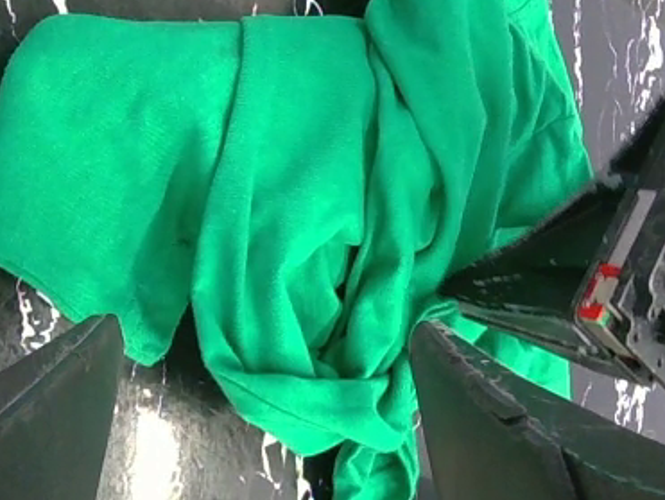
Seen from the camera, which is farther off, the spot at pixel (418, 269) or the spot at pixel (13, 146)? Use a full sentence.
Of the spot at pixel (418, 269) and the spot at pixel (13, 146), the camera is farther from the spot at pixel (418, 269).
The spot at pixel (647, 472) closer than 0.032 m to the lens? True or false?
False.
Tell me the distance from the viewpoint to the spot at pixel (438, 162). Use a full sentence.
The z-distance from the camera to the spot at pixel (438, 162) is 0.271 m.
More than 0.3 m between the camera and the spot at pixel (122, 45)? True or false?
False.
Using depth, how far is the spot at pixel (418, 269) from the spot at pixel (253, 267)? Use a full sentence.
The real-world distance between the spot at pixel (418, 269) and the spot at pixel (253, 267) is approximately 0.078 m.
